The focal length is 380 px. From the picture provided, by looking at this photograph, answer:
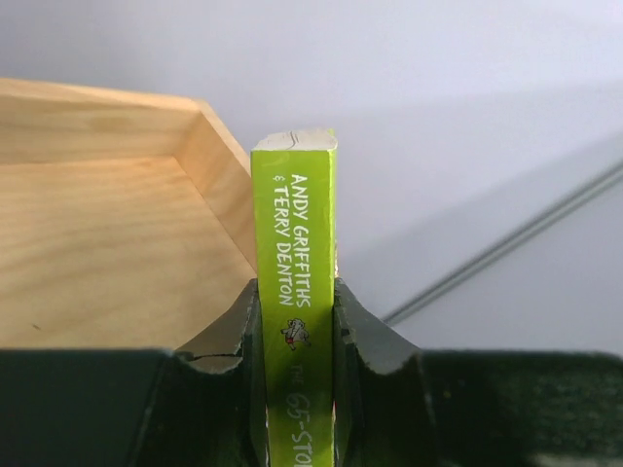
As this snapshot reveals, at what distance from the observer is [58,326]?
0.19 m

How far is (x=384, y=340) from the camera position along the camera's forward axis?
85 millimetres

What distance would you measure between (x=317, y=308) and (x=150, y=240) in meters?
0.18

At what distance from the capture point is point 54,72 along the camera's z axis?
16.13 inches

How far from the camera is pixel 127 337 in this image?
0.21 meters

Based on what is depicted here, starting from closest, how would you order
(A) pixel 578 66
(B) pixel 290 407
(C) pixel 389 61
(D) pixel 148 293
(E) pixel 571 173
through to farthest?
(B) pixel 290 407 → (D) pixel 148 293 → (C) pixel 389 61 → (A) pixel 578 66 → (E) pixel 571 173

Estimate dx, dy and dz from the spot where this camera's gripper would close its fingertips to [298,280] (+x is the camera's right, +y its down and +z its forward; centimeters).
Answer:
(-0.2, -0.7, -3.9)

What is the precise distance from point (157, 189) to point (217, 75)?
0.23 meters

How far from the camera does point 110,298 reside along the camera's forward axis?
21.3 cm

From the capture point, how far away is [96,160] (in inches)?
10.37

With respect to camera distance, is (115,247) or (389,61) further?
(389,61)

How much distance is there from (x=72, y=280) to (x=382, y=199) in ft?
1.86

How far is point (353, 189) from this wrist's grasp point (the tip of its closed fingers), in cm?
52.9

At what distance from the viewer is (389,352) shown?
3.02 inches

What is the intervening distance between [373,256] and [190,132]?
608 mm

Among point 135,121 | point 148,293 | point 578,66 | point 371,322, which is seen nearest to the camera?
point 371,322

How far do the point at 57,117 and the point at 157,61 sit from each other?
0.25m

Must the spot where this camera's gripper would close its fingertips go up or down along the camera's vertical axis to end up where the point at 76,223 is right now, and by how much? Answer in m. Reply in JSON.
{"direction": "up", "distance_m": 0.028}

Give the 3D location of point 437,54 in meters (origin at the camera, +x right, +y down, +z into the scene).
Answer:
(0.164, -0.241, 0.497)

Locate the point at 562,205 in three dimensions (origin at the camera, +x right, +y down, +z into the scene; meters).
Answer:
(0.535, -0.067, 0.807)

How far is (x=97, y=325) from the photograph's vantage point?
19.9 cm

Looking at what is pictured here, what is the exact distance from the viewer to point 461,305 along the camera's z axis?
97.1cm

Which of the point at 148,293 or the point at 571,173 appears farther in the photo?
the point at 571,173

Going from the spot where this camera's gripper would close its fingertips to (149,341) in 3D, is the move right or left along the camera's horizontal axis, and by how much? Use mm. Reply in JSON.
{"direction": "left", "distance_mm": 90}

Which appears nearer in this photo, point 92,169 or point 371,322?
point 371,322

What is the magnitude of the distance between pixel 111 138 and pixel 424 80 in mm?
422

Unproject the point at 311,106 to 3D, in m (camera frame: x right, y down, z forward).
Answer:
(-0.001, -0.178, 0.517)
